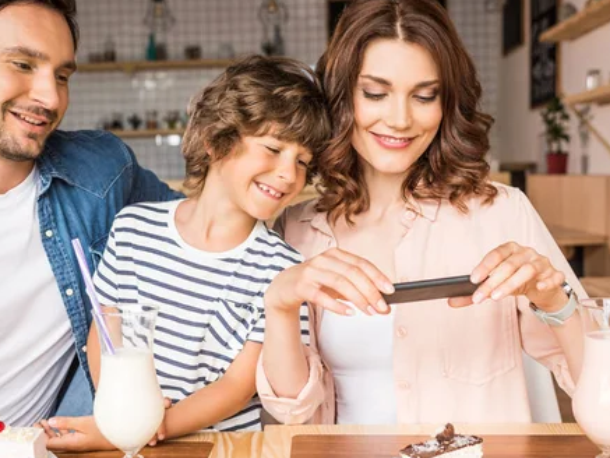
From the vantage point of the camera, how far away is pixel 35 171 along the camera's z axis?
7.01 feet

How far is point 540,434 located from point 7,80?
139 centimetres

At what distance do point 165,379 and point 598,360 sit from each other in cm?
89

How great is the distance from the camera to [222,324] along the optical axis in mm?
1748

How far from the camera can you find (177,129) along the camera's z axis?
7.92 meters

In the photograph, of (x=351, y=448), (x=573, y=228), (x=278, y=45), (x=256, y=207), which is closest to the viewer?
(x=351, y=448)

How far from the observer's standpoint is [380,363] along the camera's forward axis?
6.27 feet

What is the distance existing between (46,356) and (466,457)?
3.85ft

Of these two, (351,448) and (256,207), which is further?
(256,207)

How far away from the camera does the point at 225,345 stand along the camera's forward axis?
5.77 feet

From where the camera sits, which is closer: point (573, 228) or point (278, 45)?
point (573, 228)

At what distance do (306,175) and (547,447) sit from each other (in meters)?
0.81

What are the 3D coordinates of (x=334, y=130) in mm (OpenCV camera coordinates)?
(66, -222, 1915)

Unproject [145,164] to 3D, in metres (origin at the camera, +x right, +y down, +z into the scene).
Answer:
(-1.60, -0.65, 8.48)

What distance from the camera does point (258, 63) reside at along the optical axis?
6.17ft

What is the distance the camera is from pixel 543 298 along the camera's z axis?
1.54 metres

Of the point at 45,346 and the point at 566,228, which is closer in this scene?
the point at 45,346

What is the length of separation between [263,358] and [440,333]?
0.47m

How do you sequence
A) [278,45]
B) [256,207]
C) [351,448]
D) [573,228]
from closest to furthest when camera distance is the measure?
1. [351,448]
2. [256,207]
3. [573,228]
4. [278,45]

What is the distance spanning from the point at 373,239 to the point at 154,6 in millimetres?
5924

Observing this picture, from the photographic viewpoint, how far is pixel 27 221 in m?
2.06

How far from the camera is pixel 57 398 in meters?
2.09

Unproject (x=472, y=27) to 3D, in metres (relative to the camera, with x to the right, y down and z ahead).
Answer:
(1.60, -1.93, 8.18)
